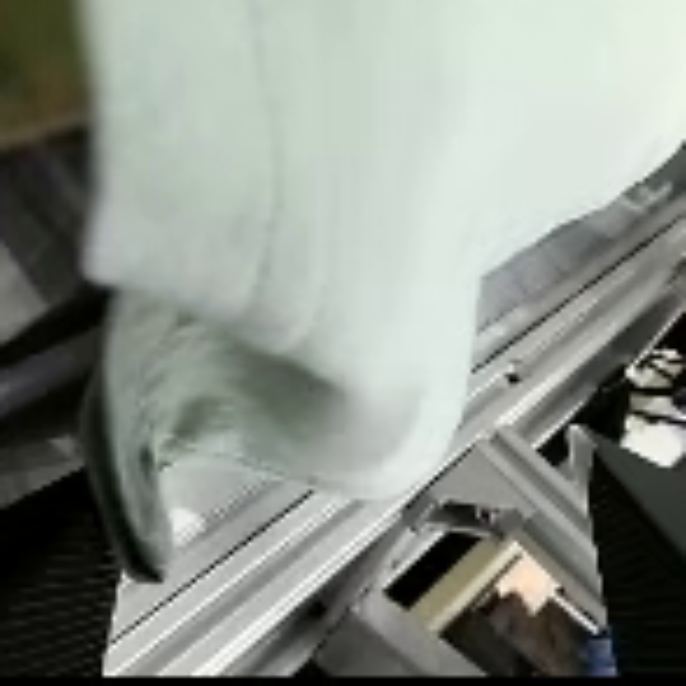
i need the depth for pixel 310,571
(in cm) 35.4cm.
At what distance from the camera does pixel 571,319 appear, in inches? 17.1in.
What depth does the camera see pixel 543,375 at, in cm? 44.5cm.
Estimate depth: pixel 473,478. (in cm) 42.1cm.
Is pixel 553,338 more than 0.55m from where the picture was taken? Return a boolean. False
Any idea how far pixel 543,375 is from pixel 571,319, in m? 0.026m.
